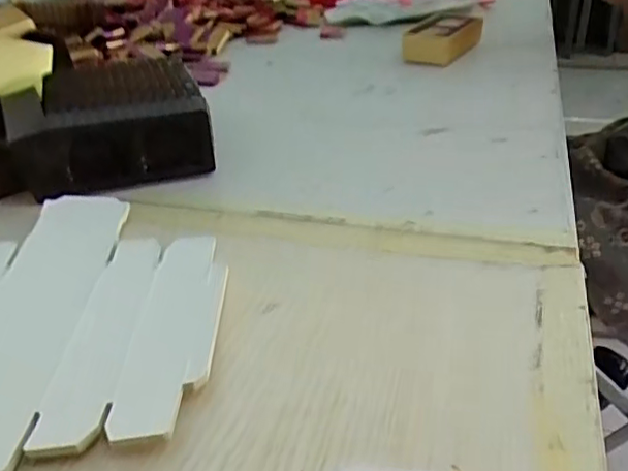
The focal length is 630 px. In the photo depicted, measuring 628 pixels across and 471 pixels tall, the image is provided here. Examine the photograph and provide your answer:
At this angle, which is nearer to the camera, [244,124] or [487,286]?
[487,286]

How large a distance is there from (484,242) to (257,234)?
0.463 ft

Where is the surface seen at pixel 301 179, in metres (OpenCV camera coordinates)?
(-0.013, -0.058, 0.654)

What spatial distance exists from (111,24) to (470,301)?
63.4cm

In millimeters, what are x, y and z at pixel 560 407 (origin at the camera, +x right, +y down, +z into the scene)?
(107, 75, 267)

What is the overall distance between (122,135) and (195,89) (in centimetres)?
7.5

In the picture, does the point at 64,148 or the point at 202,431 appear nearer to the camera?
the point at 202,431

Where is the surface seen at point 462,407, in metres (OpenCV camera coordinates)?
(0.065, 0.075, 0.272)

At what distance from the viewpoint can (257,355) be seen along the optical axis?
31.1 cm

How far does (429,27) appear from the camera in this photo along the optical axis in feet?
2.405

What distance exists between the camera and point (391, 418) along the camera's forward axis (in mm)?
268

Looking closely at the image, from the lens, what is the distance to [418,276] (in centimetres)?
36.3

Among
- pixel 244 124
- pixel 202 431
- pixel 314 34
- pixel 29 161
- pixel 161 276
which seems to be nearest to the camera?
pixel 202 431

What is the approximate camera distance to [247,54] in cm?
78.5

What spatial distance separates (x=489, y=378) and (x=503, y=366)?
1.2cm

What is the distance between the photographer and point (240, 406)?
28.5cm

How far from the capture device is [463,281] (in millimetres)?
356

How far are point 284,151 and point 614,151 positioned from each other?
50.3 cm

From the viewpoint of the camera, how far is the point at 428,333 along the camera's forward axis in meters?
0.318

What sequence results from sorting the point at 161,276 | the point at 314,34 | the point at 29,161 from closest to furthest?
the point at 161,276, the point at 29,161, the point at 314,34

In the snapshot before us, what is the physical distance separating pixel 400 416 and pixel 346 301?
0.284ft

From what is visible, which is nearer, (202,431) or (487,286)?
(202,431)

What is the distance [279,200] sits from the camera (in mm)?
666
